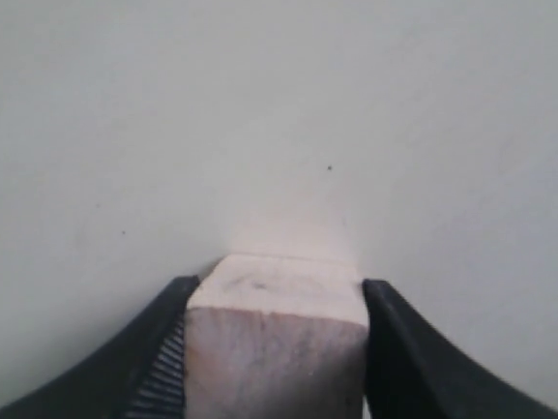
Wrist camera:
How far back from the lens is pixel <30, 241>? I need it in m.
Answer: Approx. 0.147m.
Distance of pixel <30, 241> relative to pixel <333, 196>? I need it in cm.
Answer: Approx. 9.3cm.
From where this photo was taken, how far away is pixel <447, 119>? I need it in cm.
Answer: Approx. 12.5cm.
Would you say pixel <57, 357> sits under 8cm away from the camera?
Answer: No.
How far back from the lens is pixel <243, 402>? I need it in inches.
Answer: Approx. 2.7in.
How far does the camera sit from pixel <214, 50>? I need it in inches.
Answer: Approx. 5.1in.
